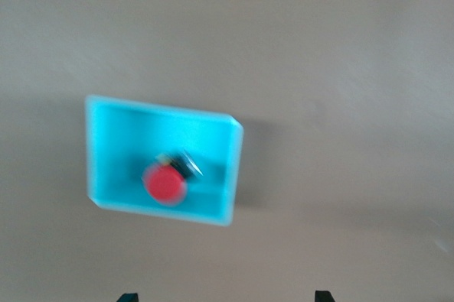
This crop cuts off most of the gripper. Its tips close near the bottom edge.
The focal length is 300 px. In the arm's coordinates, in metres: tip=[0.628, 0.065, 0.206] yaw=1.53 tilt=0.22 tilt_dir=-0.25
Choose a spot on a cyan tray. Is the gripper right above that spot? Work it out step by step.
Cyan tray: pixel (218, 134)
Spot straight below the gripper: (247, 185)
Offset right in the picture ≈ -0.033 m
Offset up in the picture ≈ 0.063 m
Picture right, in the arm's axes = (cos(yaw), sin(yaw)) = (cos(1.53), sin(1.53)) = (0.041, 0.999)
Picture up, in the arm's axes = (-sin(yaw), cos(yaw)) = (-0.999, 0.041)
Move = offset right × picture right + offset up × picture up = -0.033 × (0.041, 0.999) + 0.063 × (-0.999, 0.041) = (-0.064, -0.030) m
Goal = tip + move = (0.628, 0.065) + (-0.064, -0.030) = (0.564, 0.035) m
Length of the move = √((-0.064)² + (-0.030)²) = 0.071 m
Lined up (within 0.02 m)? 0.071 ≥ 0.02, so no
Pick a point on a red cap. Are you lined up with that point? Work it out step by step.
Red cap: pixel (165, 183)
Spot straight below the gripper: (247, 185)
Offset right in the picture ≈ -0.074 m
Offset up in the picture ≈ 0.026 m
Picture right, in the arm's axes = (cos(yaw), sin(yaw)) = (cos(1.53), sin(1.53)) = (0.041, 0.999)
Picture up, in the arm's axes = (-sin(yaw), cos(yaw)) = (-0.999, 0.041)
Move = offset right × picture right + offset up × picture up = -0.074 × (0.041, 0.999) + 0.026 × (-0.999, 0.041) = (-0.029, -0.073) m
Goal = tip + move = (0.628, 0.065) + (-0.029, -0.073) = (0.599, -0.008) m
Length of the move = √((-0.029)² + (-0.073)²) = 0.079 m
Lined up (within 0.02 m)? 0.079 ≥ 0.02, so no
